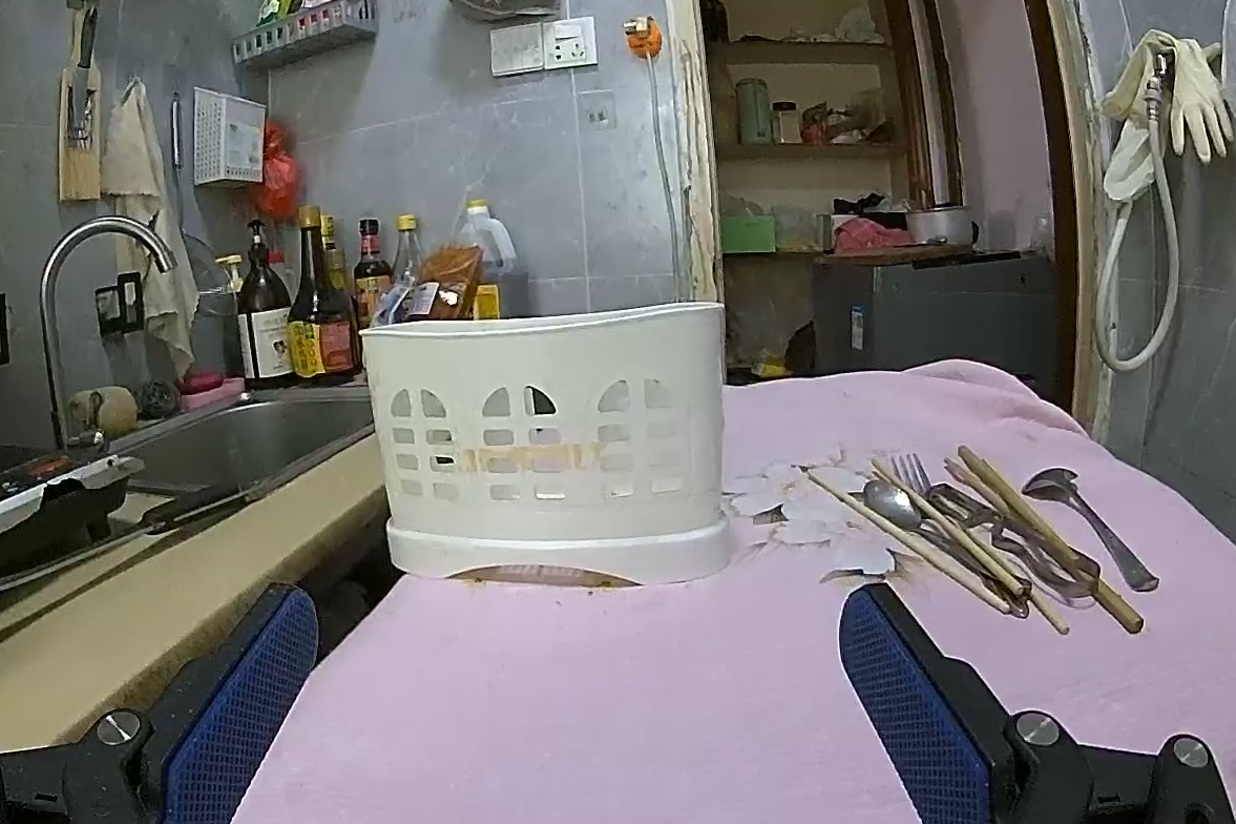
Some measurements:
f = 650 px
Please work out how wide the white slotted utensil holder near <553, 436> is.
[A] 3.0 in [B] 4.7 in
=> B
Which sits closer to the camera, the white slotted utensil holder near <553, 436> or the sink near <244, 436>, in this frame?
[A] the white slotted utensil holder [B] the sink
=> A
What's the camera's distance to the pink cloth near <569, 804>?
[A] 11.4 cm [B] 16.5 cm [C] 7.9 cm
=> B
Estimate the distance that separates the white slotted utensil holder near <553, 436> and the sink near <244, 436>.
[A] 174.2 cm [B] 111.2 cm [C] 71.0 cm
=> C
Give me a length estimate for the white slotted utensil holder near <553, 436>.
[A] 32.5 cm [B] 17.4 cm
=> B
